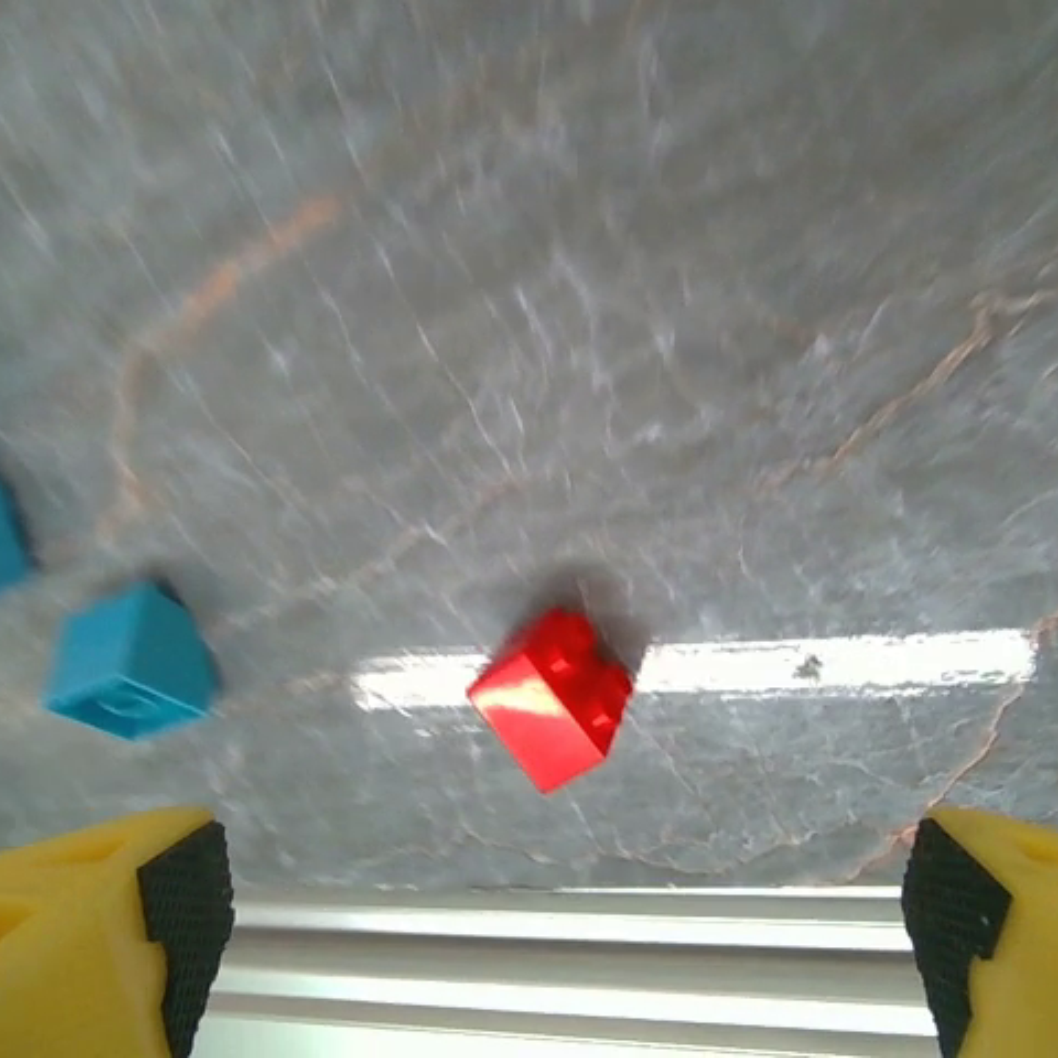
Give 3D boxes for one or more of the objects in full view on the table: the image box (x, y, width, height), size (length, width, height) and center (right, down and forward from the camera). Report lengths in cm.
red toy brick: [467, 608, 166, 186], [3.4, 2.5, 3.2], [0.8, 3.7, 21.1] cm
blue toy brick: [46, 582, 172, 159], [4.0, 3.3, 3.2], [-11.2, 3.9, 24.6] cm

